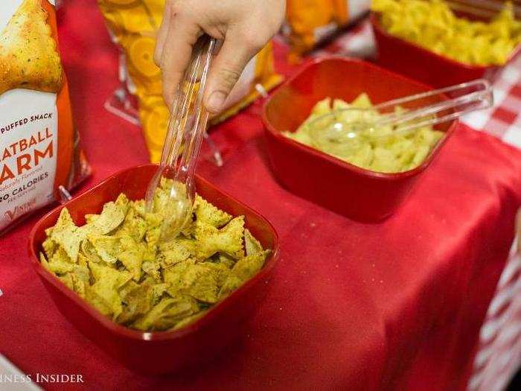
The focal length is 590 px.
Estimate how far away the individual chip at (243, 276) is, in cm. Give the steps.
Edges: (220, 289), (268, 252)
Actual span ≈ 6.4 cm
Apparent span = √((268 - 220)² + (289 - 252)²) = 61 px
Distance = focal length · actual span / apparent span = 590 · 6.4 / 61 = 61.9 cm
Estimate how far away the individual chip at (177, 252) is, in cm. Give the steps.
Edges: (160, 257), (195, 246)
Actual span ≈ 4.1 cm
Apparent span = √((195 - 160)² + (257 - 246)²) = 37 px
Distance = focal length · actual span / apparent span = 590 · 4.1 / 37 = 65.4 cm
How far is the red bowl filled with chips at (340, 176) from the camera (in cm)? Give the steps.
Edges: (266, 102), (425, 170)
Actual span ≈ 24.5 cm
Apparent span = √((425 - 266)² + (170 - 102)²) = 173 px
Distance = focal length · actual span / apparent span = 590 · 24.5 / 173 = 83.6 cm
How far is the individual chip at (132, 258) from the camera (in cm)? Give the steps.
Edges: (135, 240), (131, 277)
Actual span ≈ 4.0 cm
Apparent span = √((135 - 131)² + (277 - 240)²) = 37 px
Distance = focal length · actual span / apparent span = 590 · 4.0 / 37 = 63.8 cm
